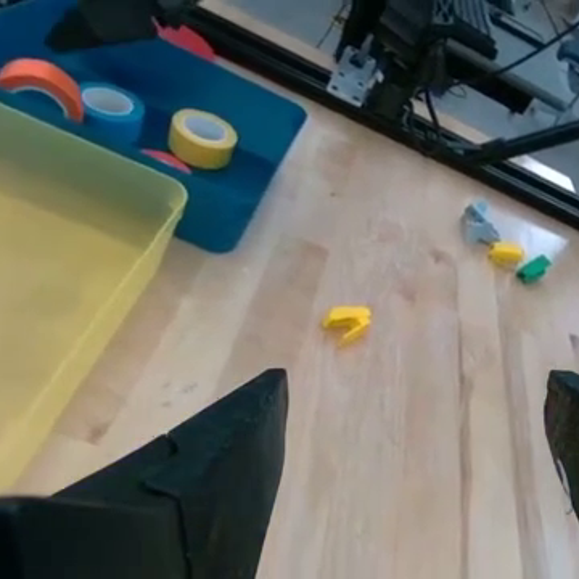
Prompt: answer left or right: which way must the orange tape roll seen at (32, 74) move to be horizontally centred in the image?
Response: Right.

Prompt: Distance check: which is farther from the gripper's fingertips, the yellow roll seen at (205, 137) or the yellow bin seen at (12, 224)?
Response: The yellow roll.

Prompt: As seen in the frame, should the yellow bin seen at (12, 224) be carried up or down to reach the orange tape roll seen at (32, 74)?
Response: Up.

